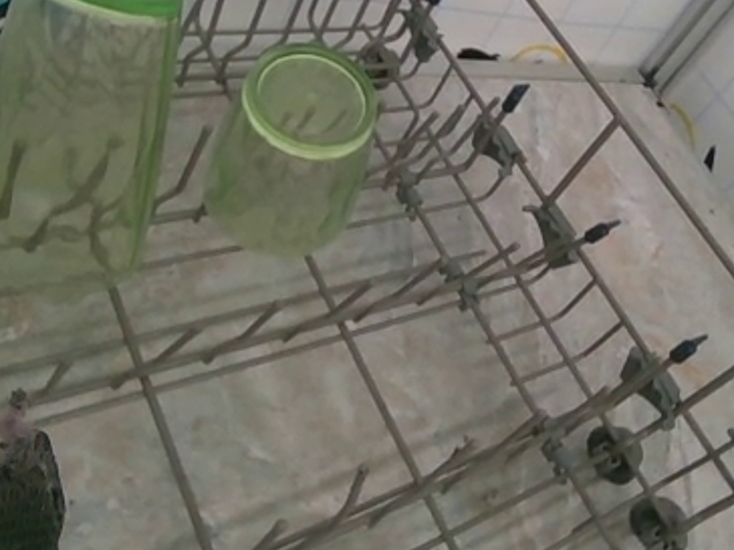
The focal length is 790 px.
How far away does the taller green tumbler sit from the point where this was shot? Round it. Use a full sentence.
The taller green tumbler appears at a camera distance of 31 cm.
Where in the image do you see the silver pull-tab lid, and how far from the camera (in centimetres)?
I can't tell, because I don't see any silver pull-tab lid.
Find a shorter green tumbler. Give the pixel, then the depth in centimetres.
[293, 146], 36 cm
